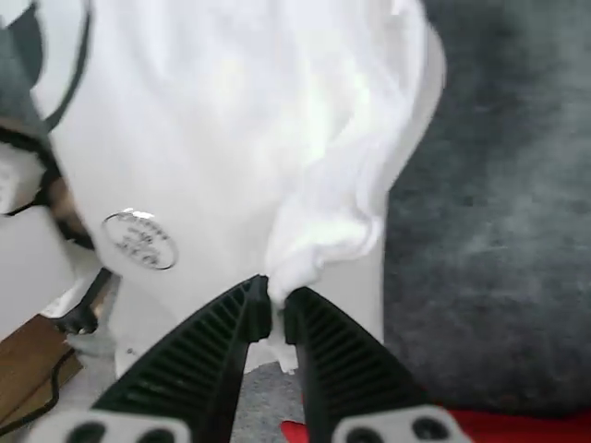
Depth of the spot at (306, 341) from the viewer?

About 103 mm.

Where along the depth axis is the spot at (76, 60), counting from the camera?

It's roughly 154 mm from the lens.

How far does the camera sit from the spot at (166, 25)?

Estimated at 142 mm.

Which of these is closer to the viewer: the spot at (514, 185) or the spot at (386, 409)?

The spot at (386, 409) is closest.

How far back from the lens is the spot at (335, 323)?

Somewhere near 108 mm.

